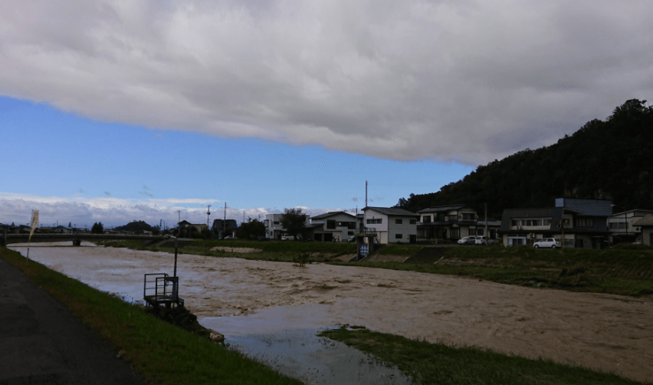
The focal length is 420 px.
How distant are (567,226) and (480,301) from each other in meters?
37.8

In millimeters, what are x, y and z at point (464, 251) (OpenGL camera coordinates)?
(13599, -5796, -41656)

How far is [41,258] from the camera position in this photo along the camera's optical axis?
50.2m

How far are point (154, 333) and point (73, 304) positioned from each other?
522cm

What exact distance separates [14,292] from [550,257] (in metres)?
36.1

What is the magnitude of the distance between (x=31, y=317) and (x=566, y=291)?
88.4ft

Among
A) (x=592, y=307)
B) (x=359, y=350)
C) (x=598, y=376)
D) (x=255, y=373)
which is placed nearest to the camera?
(x=255, y=373)

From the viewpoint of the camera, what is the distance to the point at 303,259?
47.8 m

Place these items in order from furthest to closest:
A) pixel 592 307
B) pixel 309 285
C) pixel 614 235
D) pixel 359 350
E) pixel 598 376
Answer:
pixel 614 235 > pixel 309 285 > pixel 592 307 > pixel 359 350 > pixel 598 376

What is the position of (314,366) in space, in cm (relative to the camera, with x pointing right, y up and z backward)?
(-30, -434, -1054)

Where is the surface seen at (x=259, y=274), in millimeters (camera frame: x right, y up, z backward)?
(-5709, -7014, -35875)

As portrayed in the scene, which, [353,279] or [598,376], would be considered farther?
[353,279]

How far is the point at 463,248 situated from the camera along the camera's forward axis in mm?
42594

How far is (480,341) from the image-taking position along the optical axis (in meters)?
13.5

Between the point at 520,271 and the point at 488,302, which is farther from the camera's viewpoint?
the point at 520,271

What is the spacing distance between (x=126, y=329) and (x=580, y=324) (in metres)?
16.1

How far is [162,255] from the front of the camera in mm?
64625

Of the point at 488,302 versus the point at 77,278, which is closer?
the point at 488,302

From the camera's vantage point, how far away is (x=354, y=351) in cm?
1173

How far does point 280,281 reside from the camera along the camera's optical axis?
31016mm

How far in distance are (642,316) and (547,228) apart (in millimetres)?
36992

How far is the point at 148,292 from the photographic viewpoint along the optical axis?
23.1m

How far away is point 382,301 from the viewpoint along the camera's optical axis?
71.6ft
